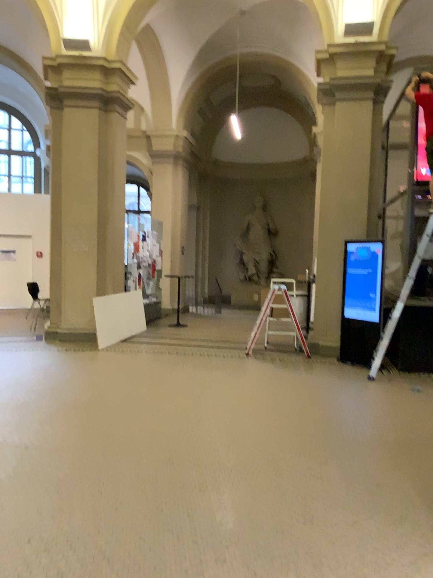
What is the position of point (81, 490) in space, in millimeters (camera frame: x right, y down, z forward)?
(-858, 1274, 3018)

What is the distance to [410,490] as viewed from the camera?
3.16 m

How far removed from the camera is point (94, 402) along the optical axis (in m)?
4.73

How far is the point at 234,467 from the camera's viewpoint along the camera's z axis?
3.41m

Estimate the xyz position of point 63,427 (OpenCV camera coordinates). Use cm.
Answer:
(-131, 118, 407)

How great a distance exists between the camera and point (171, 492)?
3025 millimetres

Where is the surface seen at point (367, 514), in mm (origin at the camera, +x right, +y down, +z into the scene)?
(887, 1341, 2830)

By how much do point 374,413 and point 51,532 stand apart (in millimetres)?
3227

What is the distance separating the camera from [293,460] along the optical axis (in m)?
3.56

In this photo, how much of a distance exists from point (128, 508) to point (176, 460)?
71cm

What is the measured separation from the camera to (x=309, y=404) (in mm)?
4938

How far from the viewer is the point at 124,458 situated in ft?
11.5

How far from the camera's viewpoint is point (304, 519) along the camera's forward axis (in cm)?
276

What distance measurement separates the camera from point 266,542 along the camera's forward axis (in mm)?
2537
